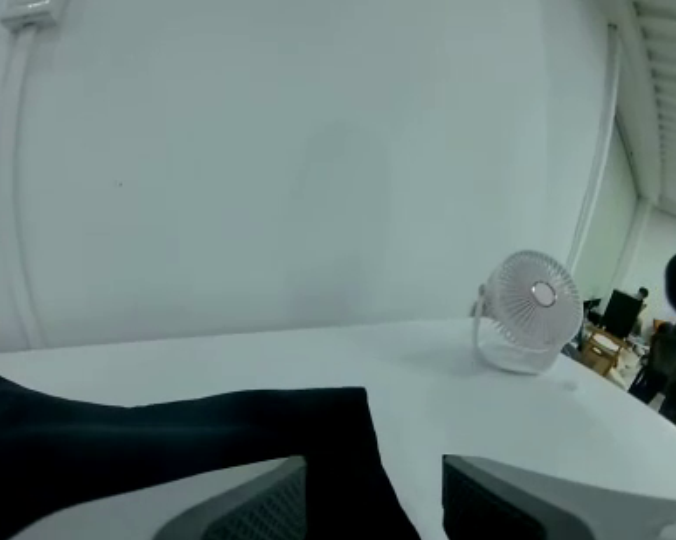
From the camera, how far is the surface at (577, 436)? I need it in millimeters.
Somewhere near 184mm.
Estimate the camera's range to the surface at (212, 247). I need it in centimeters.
About 41.3cm.
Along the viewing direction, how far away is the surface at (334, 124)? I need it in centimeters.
Maybe 44.7cm.
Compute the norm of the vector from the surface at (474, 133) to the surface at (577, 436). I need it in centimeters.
Around 66.9cm.
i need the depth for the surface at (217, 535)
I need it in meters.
It's roughly 0.040m from the lens.
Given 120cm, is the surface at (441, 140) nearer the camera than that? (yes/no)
yes
